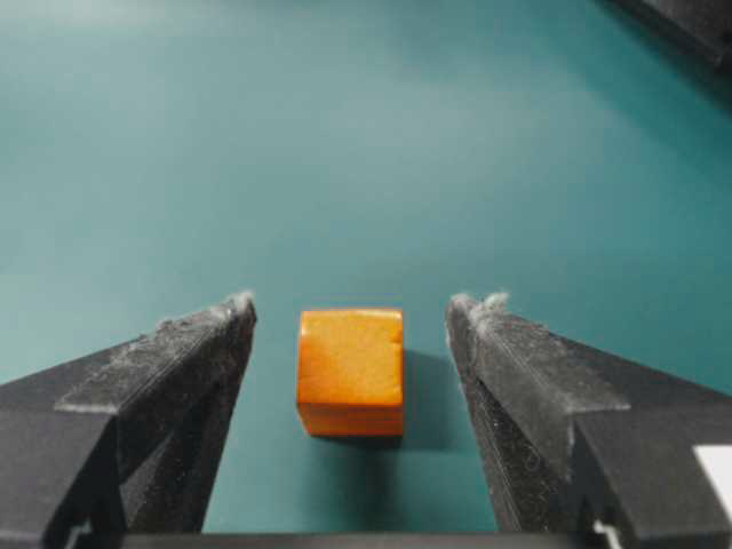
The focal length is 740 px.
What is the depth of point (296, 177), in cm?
22.2
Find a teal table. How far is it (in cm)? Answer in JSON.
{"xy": [366, 138], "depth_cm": 22.7}
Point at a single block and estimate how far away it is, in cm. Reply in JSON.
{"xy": [349, 372], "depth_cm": 15.9}
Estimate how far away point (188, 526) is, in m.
0.116
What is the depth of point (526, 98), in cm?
23.0
